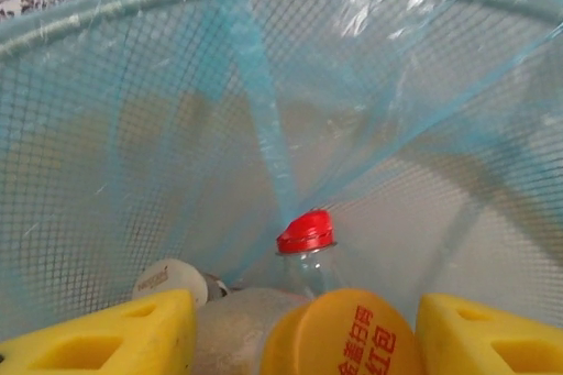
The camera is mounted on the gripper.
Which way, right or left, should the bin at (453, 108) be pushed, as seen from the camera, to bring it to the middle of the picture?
Left.
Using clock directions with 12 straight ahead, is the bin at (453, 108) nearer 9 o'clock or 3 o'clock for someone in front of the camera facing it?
9 o'clock.
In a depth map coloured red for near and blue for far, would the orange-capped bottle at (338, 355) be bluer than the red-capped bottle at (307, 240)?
No.
